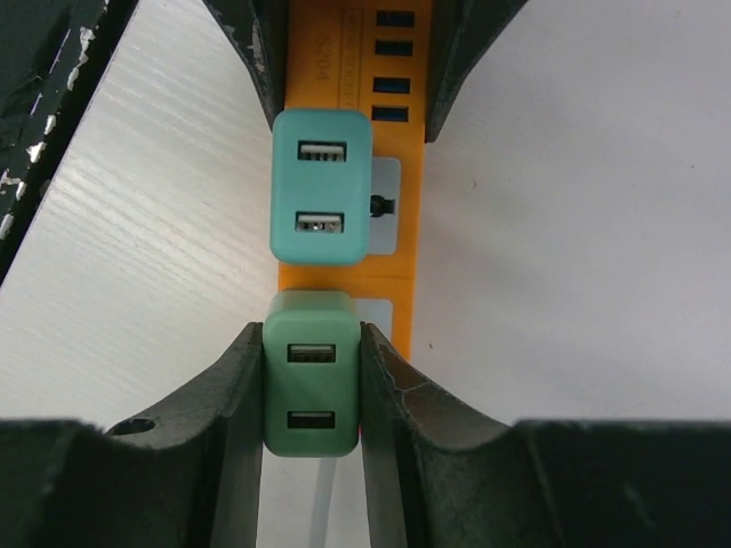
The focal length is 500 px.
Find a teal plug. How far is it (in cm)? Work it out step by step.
Position in the image: (321, 136)
Edge pixels: (319, 263), (323, 109)
Span in the image = sqrt((323 - 319)^2 + (263 - 109)^2) = 154 px
Real span ≈ 3.9 cm
Depth = focal length * real span / span in the image = 500 * 3.9 / 154 = 12.7 cm
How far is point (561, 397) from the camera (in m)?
0.22
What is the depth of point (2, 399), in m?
0.21
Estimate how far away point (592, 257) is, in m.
0.21
